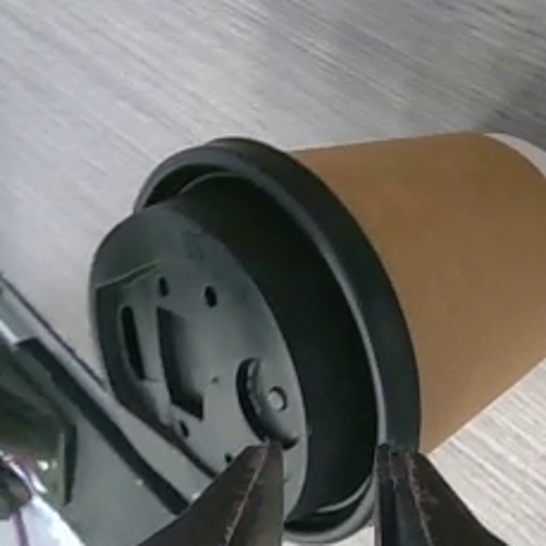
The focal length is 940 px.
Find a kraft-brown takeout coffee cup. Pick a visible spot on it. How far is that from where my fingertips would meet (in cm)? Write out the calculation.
Where the fingertips would meet: at (329, 469), depth ≈ 14.9 cm
Kraft-brown takeout coffee cup: at (330, 303), depth ≈ 17.3 cm
Ahead = object depth - fingertip depth = 17.3 - 14.9 = 2.4 cm
Right of the fingertips ≈ 0.0 cm
Down from the fingertips ≈ -2.8 cm
Straight-line distance = sqrt(ahead^2 + right^2 + down^2) = sqrt(2.4^2 + 0.0^2 + (-2.8)^2) = 3.7 cm
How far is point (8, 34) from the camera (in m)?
0.432
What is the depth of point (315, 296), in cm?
17.2
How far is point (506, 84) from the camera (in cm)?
23.9
